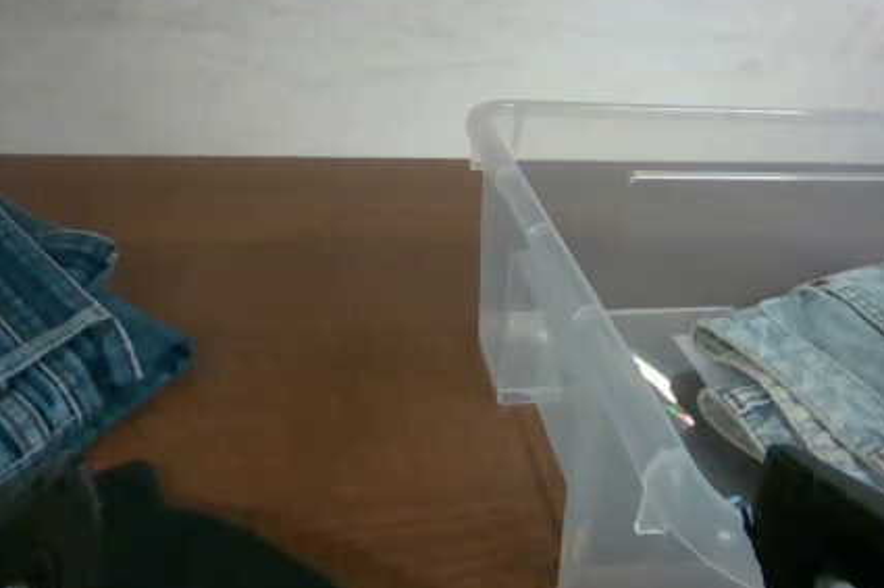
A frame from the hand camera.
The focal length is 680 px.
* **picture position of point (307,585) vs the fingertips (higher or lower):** Lower
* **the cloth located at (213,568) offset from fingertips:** Left by 3.3 inches / down by 5.9 inches / forward by 4.1 inches
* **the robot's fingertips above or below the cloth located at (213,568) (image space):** Above
